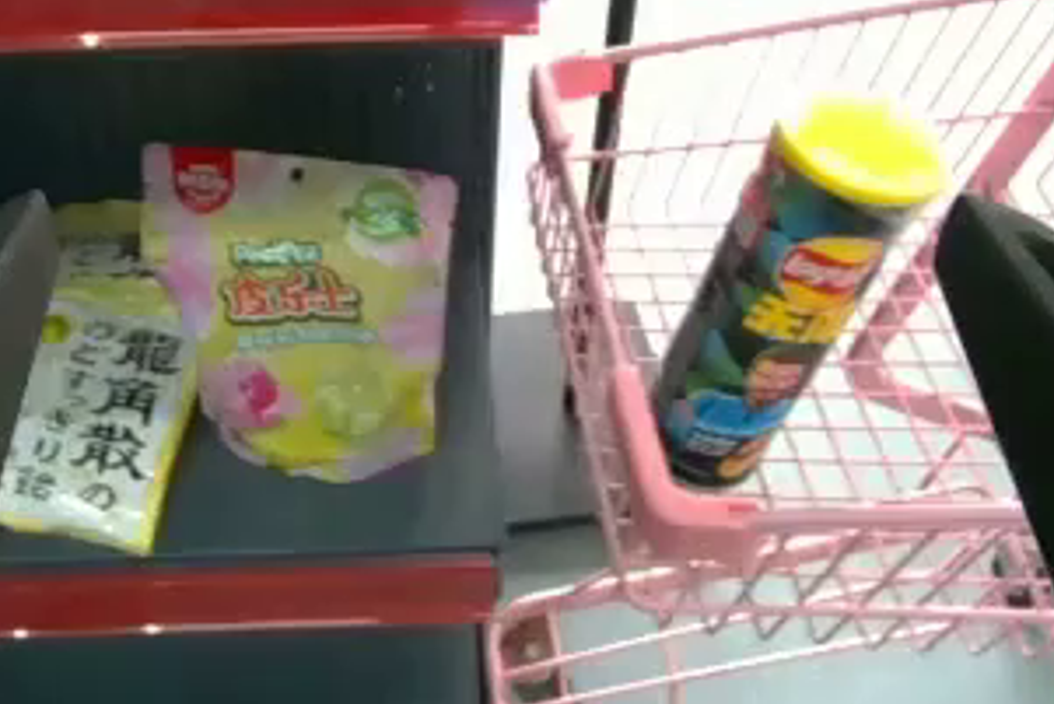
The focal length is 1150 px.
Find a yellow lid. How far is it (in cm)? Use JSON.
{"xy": [852, 138], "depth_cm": 44.8}
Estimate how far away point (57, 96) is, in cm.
78.3
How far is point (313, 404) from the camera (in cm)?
66.6
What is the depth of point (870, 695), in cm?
117.6
